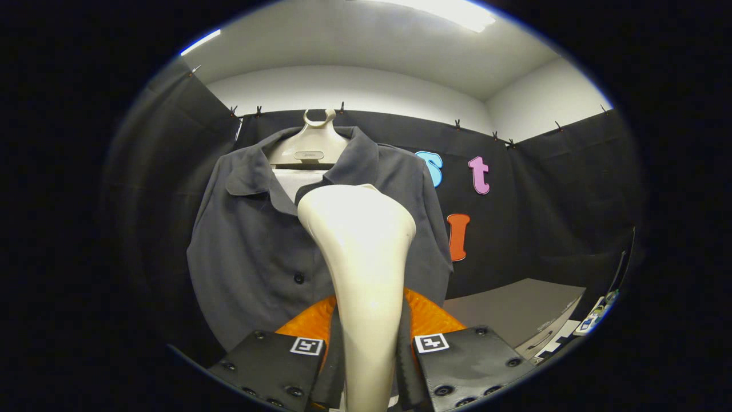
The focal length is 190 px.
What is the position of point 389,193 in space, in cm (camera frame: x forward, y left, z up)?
(30.2, -2.9, 3.8)

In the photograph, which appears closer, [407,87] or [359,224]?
[359,224]

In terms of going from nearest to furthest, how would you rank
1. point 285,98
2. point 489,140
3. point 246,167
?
1. point 246,167
2. point 489,140
3. point 285,98

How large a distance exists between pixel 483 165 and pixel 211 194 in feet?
4.685

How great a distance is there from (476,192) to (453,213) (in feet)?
0.820

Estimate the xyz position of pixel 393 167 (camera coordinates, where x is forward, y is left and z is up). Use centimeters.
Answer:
(31.5, -3.9, 9.1)

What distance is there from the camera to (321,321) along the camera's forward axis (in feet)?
0.291

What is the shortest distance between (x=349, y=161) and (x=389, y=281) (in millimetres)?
219

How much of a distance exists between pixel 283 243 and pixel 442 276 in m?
0.252

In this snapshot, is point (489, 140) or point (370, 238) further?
point (489, 140)

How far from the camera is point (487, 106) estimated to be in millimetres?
1882

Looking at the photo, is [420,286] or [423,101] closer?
[420,286]

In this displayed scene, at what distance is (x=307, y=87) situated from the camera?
1.615m

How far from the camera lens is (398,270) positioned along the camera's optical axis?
0.117 meters

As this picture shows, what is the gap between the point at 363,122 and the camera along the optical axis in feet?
3.403

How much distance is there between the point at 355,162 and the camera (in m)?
0.279

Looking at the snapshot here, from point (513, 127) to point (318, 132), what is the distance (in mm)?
2390

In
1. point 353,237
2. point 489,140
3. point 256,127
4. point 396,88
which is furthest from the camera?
point 396,88

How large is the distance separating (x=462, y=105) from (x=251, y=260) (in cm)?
281.4

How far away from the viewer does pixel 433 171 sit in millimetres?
1032

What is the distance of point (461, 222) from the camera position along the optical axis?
1034mm

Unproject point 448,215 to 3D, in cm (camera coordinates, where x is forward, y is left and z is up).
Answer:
(102.5, -44.9, -1.3)

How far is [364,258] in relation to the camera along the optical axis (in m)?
0.112
